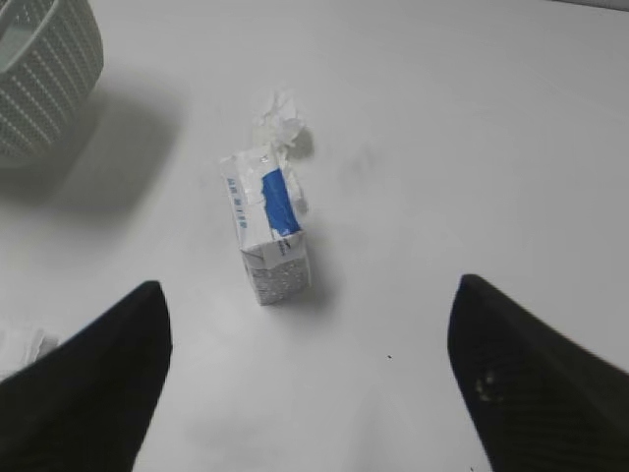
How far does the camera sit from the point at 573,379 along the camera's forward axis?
7.6 centimetres

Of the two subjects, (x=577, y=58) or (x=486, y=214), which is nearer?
(x=486, y=214)

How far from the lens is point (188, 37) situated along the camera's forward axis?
459 millimetres

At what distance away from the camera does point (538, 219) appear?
1.202 feet

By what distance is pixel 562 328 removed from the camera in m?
0.331

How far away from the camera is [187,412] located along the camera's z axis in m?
0.313

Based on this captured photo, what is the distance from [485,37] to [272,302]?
31.3 cm

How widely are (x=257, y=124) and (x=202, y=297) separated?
142 mm

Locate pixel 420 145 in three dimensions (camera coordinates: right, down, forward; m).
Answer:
(0.086, -0.060, 0.399)

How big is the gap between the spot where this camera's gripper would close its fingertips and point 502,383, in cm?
4.6

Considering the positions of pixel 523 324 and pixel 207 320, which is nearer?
pixel 523 324

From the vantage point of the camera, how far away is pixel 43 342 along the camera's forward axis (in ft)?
1.094

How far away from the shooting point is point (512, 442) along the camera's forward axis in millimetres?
91

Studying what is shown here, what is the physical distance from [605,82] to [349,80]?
222mm

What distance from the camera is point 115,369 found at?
0.091m

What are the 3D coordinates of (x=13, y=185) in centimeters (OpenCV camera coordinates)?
(-24.4, -2.6, 39.1)

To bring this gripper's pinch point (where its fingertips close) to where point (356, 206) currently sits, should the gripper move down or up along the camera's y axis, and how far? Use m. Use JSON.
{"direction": "up", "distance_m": 0.035}

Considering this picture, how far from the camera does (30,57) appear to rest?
0.920 ft

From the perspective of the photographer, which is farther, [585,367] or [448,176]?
[448,176]

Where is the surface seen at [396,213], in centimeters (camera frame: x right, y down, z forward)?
(6.2, -0.3, 37.2)

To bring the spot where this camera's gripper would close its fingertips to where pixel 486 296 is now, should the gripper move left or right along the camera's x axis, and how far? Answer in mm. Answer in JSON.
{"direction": "right", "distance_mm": 38}

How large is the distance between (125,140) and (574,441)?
405mm

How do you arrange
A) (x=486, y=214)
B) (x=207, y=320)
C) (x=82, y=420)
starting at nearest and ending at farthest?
(x=82, y=420), (x=207, y=320), (x=486, y=214)

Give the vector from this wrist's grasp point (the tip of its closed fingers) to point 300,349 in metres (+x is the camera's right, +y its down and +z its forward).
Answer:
(-0.010, 0.064, 0.207)

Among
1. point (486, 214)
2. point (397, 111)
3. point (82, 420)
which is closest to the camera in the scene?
point (82, 420)

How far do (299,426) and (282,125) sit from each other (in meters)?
0.212

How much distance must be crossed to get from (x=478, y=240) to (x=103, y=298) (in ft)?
0.906
